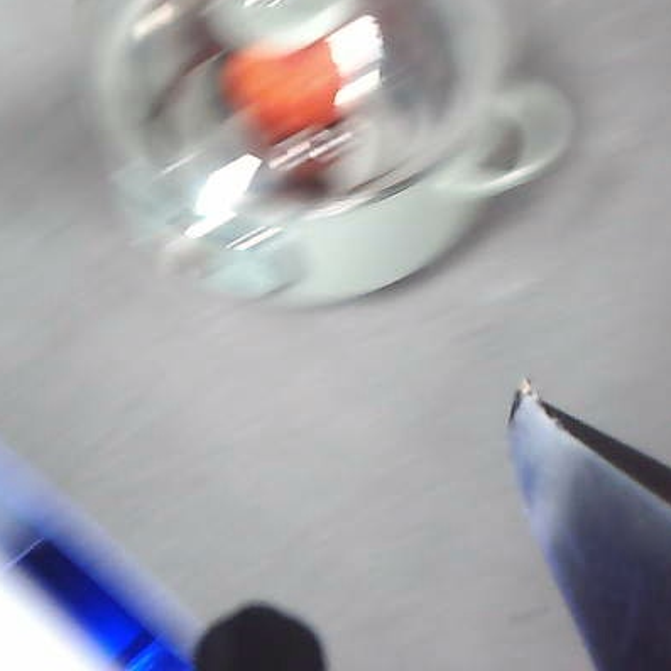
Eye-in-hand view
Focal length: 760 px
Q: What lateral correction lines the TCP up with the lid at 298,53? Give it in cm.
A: 3.1 cm to the right
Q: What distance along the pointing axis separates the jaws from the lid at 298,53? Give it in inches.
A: around 13.3 in
